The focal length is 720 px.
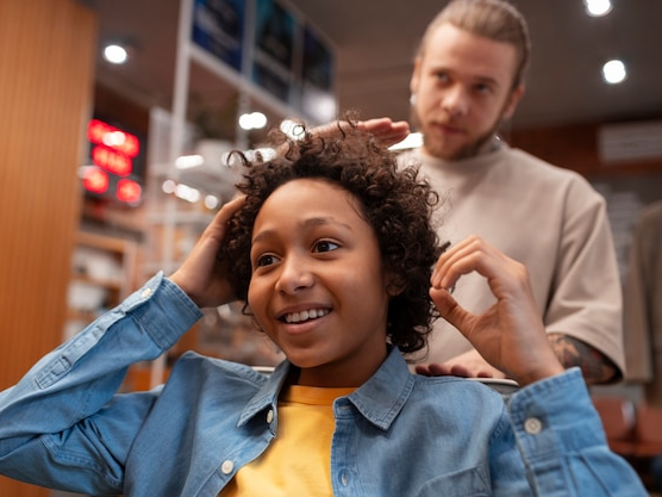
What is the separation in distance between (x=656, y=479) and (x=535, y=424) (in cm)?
484

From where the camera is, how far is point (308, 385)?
3.70ft

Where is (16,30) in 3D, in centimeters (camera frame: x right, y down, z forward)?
(-154, -107, 351)

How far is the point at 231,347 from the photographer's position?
12.8 ft

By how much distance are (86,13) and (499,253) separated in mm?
3690

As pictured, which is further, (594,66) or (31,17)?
(594,66)

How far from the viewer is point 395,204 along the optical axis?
116 centimetres

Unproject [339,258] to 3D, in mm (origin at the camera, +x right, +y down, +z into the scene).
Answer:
(13, 14, 1042)

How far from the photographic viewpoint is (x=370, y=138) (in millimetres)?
1239

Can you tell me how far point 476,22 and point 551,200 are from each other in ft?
1.46

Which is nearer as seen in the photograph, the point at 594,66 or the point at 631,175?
the point at 594,66

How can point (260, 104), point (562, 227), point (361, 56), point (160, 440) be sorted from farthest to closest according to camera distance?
point (361, 56)
point (260, 104)
point (562, 227)
point (160, 440)

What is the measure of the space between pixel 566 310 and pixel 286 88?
341 centimetres

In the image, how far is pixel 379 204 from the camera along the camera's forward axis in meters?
1.14

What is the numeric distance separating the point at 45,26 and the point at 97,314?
3.50m

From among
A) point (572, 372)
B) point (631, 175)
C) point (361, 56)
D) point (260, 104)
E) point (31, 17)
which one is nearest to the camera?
point (572, 372)

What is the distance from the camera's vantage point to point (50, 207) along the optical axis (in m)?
3.72

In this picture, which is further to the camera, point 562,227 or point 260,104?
point 260,104

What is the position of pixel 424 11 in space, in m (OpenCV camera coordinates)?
(0.46, -1.17, 3.56)

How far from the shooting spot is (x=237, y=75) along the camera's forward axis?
4.13 metres

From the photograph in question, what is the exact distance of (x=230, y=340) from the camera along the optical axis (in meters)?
3.93

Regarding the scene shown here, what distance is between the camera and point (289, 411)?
3.51ft

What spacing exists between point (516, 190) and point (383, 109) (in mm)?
936
